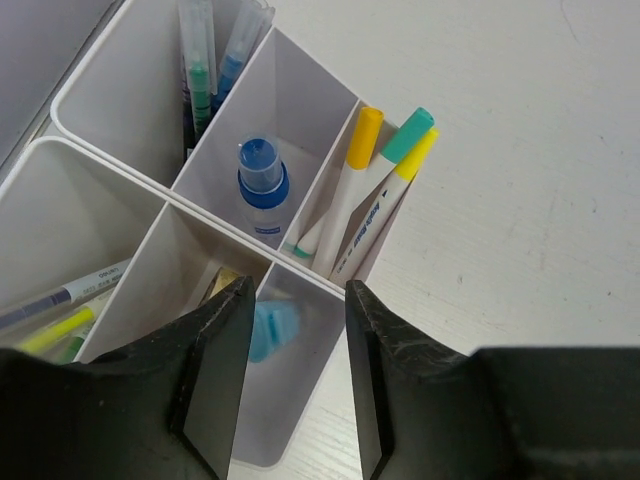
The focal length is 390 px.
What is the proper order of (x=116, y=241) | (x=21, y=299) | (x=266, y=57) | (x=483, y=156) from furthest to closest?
(x=483, y=156) > (x=116, y=241) > (x=266, y=57) > (x=21, y=299)

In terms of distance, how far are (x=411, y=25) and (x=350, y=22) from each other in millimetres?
50

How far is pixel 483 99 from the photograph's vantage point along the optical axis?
307 mm

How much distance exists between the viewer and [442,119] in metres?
0.303

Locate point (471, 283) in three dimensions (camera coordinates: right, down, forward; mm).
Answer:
(115, 29, 284)

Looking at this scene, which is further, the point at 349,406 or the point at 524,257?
the point at 524,257

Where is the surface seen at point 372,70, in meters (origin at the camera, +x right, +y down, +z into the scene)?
(0.047, -0.136, 0.307)

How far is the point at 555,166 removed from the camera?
0.301m

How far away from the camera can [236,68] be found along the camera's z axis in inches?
7.60

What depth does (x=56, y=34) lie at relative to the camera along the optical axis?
309mm

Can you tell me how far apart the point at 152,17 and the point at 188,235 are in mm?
99

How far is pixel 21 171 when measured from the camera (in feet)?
0.476

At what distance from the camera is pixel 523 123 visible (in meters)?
0.305

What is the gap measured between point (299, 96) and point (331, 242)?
0.287ft

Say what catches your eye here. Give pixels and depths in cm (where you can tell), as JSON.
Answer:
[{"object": "clear bottle", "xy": [262, 184]}, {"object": "white tray", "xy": [301, 90], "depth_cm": 21.8}]

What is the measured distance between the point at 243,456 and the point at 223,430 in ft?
0.356

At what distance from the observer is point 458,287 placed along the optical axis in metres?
0.283

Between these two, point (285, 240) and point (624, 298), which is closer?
point (285, 240)
